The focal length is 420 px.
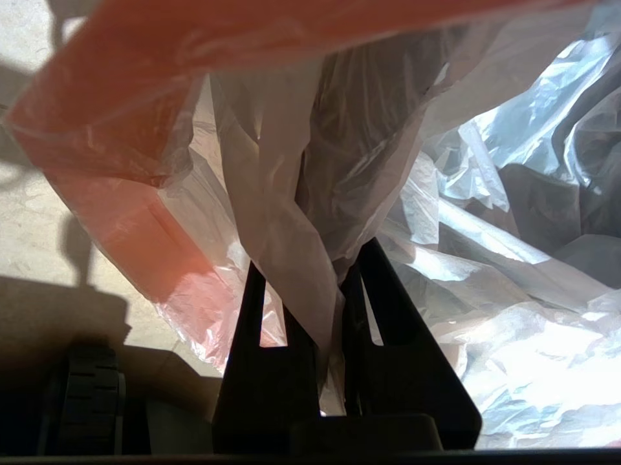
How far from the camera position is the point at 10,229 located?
36.2 centimetres

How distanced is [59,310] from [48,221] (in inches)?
5.12

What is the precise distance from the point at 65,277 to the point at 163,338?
156mm

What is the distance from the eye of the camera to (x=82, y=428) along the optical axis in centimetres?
39.8

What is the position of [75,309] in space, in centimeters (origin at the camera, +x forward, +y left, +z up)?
(45.0, 26.5, -8.7)

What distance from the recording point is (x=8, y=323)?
433 mm

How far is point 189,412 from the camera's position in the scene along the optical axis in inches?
25.89

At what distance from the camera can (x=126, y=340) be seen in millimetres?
506

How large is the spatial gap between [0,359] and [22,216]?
0.23m

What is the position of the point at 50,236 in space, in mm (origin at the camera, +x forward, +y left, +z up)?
(378, 247, -4)

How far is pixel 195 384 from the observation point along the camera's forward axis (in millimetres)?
617

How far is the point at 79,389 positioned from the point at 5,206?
0.20 metres

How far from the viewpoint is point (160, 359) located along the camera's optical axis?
0.55 m

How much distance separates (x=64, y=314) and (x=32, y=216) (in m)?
0.14

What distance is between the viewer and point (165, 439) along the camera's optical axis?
0.50 meters

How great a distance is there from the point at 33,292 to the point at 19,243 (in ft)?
0.23

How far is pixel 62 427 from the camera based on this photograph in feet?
1.28

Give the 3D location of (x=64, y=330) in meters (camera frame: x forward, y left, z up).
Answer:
(0.465, 0.288, -0.115)
